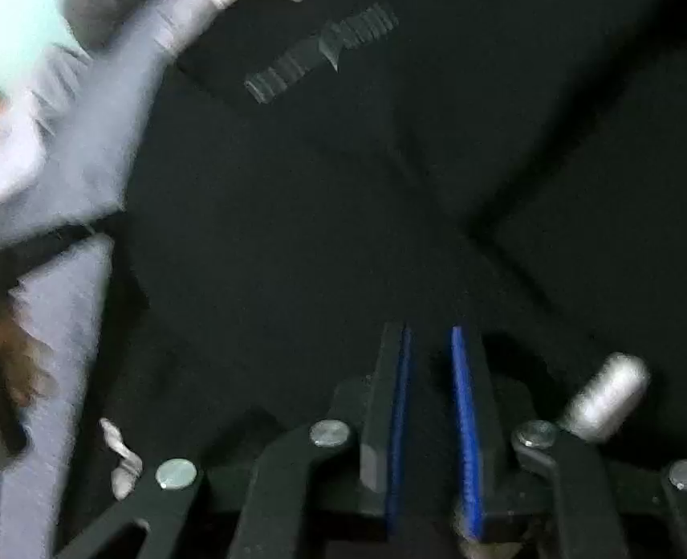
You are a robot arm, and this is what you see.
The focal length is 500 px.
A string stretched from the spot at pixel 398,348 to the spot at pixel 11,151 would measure 151 centimetres.
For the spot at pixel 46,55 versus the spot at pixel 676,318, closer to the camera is the spot at pixel 676,318.
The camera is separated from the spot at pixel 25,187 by 111 centimetres.
